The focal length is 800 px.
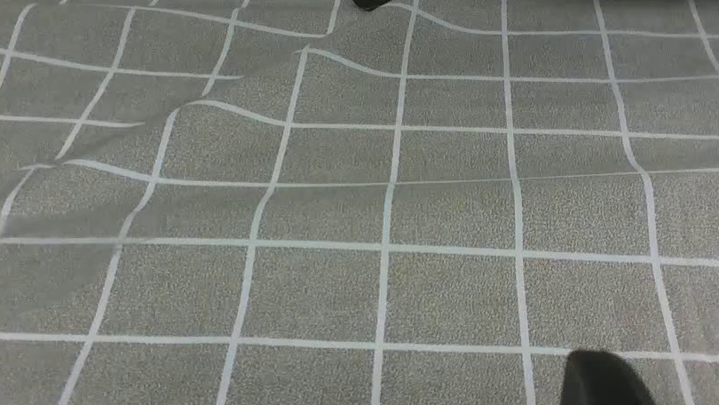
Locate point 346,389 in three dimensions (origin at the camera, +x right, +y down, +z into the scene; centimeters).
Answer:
(-0.4, 5.8, 24.8)

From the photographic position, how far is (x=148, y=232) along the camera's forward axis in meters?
0.299

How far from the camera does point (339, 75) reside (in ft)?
1.197

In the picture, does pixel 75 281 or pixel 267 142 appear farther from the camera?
pixel 267 142

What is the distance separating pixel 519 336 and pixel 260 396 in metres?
0.085

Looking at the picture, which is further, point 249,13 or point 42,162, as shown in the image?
point 249,13

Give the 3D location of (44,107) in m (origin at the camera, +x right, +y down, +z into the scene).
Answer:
(-0.139, -0.042, 0.359)

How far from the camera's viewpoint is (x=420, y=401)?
0.244 meters

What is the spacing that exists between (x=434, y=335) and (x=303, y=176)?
3.63 inches

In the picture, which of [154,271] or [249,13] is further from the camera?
[249,13]

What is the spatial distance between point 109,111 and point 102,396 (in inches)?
5.90

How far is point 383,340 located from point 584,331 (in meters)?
0.066

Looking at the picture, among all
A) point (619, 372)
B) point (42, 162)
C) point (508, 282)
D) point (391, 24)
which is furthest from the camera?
point (391, 24)

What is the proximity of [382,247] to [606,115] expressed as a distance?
0.406 ft

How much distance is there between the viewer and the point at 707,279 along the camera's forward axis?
0.275 meters

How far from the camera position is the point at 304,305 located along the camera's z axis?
0.892ft

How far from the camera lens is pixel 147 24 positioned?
0.406 m

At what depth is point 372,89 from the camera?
1.183 ft

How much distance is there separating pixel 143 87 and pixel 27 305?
0.422ft

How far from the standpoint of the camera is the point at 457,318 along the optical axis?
0.266 meters

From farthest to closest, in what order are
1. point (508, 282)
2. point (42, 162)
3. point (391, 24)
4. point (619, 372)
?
point (391, 24)
point (42, 162)
point (508, 282)
point (619, 372)

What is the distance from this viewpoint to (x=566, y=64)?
0.372 m

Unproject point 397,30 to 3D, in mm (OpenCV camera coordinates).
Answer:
(18, -84, 391)
